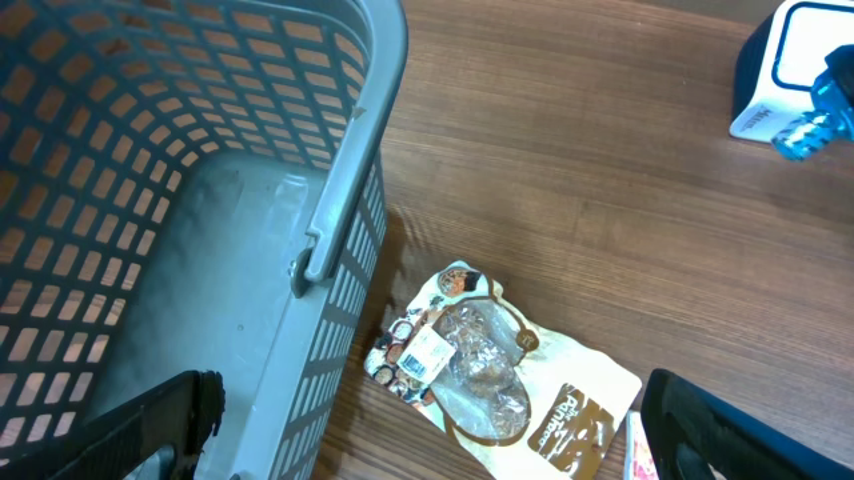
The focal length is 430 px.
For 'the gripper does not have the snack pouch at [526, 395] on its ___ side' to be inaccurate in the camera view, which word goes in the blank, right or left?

right

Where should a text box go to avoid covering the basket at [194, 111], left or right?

right

